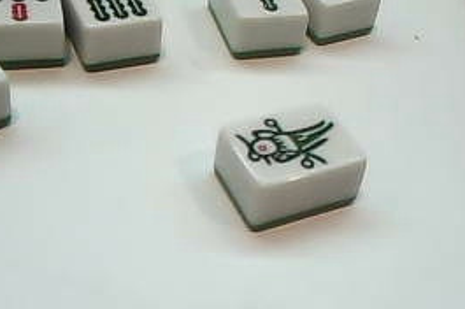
> Not the length, the width: how wide is one of the loose tiles? Measure in inches. Reply in plain English.
roughly 2.0 in
